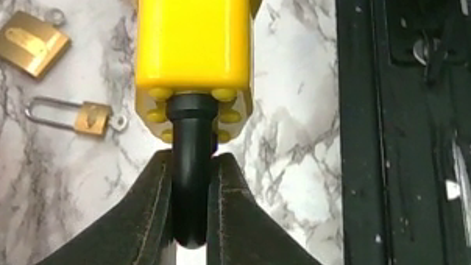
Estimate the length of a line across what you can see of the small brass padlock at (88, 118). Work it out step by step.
Real size ≈ 9.7 cm
Edge pixels: (25, 109), (127, 124)
Apparent size = sqrt((127 - 25)^2 + (124 - 109)^2) = 103 px
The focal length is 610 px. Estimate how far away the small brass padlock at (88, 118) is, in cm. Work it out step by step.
Distance = focal length * real size / apparent size = 610 * 9.7 / 103 = 57.4 cm
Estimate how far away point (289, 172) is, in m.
0.52
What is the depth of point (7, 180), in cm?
53.0
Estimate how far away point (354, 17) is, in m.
0.59
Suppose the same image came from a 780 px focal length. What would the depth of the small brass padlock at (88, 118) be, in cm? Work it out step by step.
Distance = focal length * real size / apparent size = 780 * 9.7 / 103 = 73.5 cm
